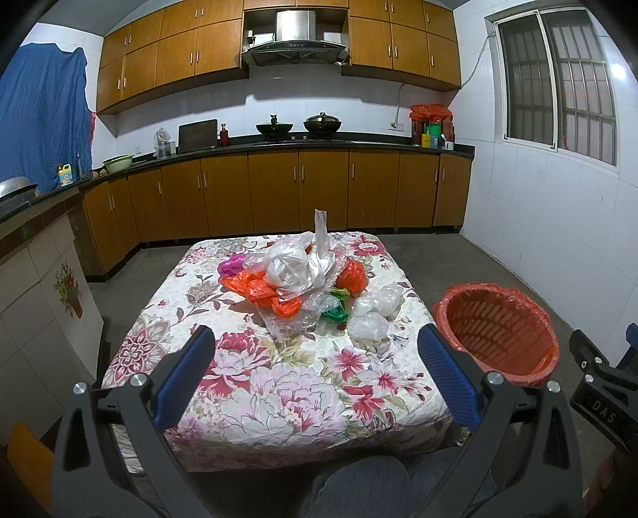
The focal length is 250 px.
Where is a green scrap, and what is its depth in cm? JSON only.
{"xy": [334, 312], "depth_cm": 36.6}
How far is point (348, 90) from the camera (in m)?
1.932
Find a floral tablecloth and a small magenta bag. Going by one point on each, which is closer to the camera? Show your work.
Floral tablecloth: pixel (280, 397), depth ≈ 26.7 cm
Small magenta bag: pixel (231, 267), depth ≈ 47.3 cm
Comparison: 26.7 < 47.3
Closer to the camera: floral tablecloth
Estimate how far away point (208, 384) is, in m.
0.274
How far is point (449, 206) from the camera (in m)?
1.976
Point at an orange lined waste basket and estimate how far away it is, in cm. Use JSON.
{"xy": [496, 331], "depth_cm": 45.8}
